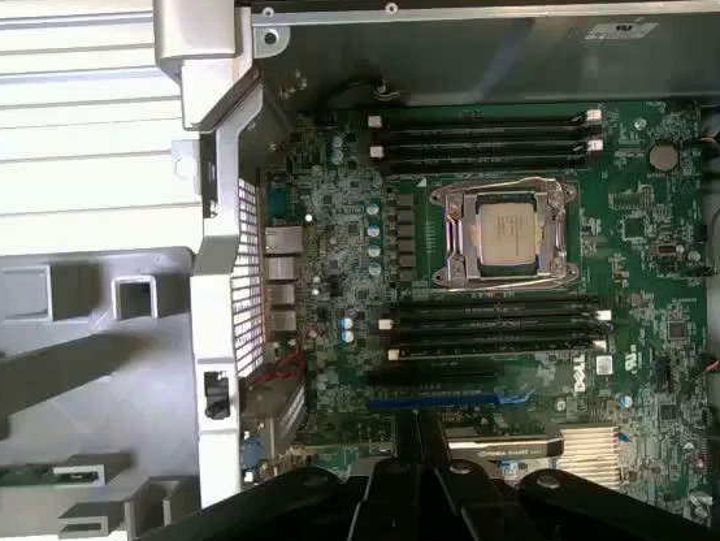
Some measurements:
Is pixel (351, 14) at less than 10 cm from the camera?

no

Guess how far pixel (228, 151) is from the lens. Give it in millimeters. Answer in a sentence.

Seen from the camera, pixel (228, 151) lies at a depth of 225 mm.

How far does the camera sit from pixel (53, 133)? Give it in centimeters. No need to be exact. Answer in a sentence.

In this image, the depth of pixel (53, 133) is roughly 39 cm.

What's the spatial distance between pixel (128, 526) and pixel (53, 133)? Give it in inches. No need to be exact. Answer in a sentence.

The distance of pixel (128, 526) from pixel (53, 133) is about 11 in.

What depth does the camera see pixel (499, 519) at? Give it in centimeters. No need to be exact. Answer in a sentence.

Pixel (499, 519) sits 8 cm from the camera.

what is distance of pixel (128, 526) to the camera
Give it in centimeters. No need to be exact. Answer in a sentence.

The z-distance from the camera to pixel (128, 526) is 34 cm.

